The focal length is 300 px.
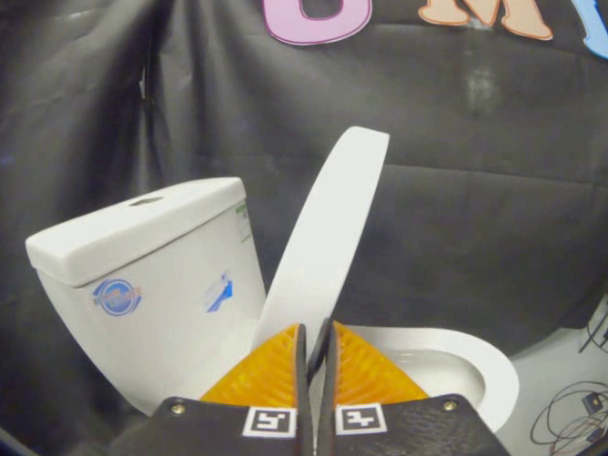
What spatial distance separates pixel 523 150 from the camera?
51.2 cm

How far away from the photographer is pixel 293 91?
64.4 centimetres

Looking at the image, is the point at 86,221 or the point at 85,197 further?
the point at 85,197

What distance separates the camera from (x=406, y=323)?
753 mm

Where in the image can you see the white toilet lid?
[328, 235]

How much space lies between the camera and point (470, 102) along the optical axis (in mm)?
524

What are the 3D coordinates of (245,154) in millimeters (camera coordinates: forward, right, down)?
(733, -152, -215)

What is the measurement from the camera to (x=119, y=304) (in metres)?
0.247

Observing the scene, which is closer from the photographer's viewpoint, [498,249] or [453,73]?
[453,73]

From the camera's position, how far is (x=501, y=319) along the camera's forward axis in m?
0.647

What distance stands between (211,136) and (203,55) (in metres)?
0.268

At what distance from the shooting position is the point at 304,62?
61.1 centimetres

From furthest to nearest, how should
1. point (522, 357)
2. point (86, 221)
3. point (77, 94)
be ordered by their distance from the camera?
point (522, 357)
point (77, 94)
point (86, 221)

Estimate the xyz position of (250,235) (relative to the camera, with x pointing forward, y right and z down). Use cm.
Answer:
(50.6, -9.1, 1.5)

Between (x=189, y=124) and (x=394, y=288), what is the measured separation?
0.702 meters

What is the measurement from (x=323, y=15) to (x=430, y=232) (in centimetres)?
66.1

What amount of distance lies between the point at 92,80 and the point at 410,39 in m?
0.709

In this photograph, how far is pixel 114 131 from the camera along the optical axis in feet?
1.766
